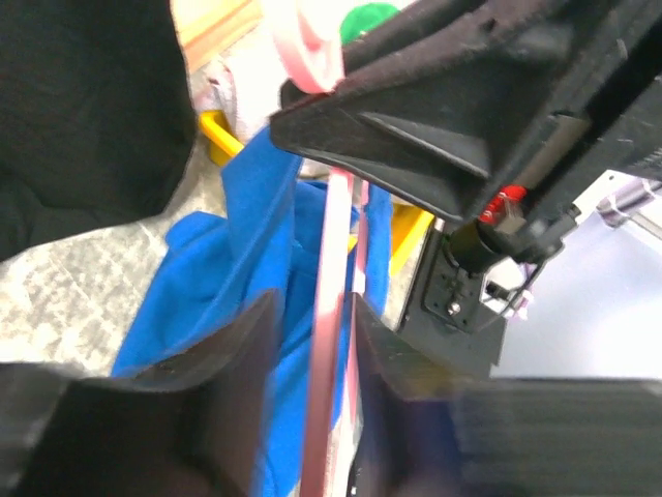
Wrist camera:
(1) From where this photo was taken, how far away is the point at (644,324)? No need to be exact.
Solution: 60 centimeters
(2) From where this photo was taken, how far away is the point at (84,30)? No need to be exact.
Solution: 19 centimeters
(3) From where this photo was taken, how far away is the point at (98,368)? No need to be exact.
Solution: 32 centimeters
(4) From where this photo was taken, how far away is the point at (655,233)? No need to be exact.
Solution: 72 centimeters
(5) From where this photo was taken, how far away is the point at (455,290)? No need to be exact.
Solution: 47 centimeters
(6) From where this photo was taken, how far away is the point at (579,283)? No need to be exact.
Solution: 58 centimeters
